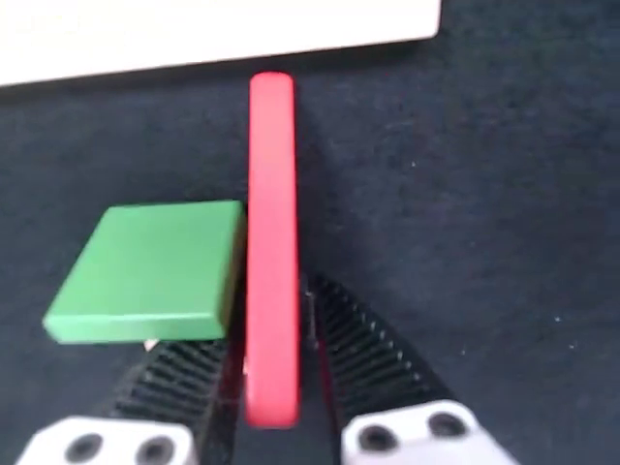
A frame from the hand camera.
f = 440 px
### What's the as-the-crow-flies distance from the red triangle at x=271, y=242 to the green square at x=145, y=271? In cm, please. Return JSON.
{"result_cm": 2.8}

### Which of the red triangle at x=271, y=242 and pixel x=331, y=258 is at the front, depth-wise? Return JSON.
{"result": "red triangle at x=271, y=242"}

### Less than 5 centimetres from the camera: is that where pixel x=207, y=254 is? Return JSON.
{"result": false}

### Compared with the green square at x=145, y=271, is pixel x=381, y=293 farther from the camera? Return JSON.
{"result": true}

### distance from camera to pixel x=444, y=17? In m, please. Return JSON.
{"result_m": 0.088}

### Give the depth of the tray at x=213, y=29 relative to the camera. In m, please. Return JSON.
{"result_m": 0.086}

